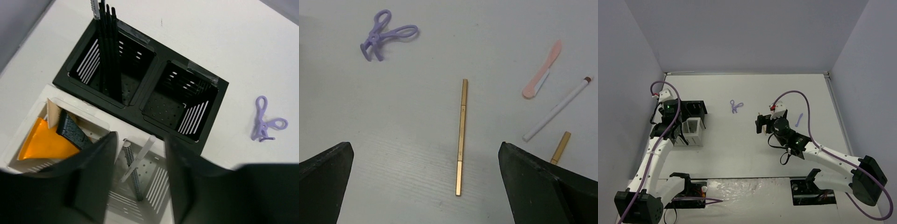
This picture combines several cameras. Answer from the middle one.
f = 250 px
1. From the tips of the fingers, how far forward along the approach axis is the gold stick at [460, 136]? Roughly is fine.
10 centimeters
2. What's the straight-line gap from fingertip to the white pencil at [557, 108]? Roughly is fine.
22 centimeters
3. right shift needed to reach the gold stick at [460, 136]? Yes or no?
Yes
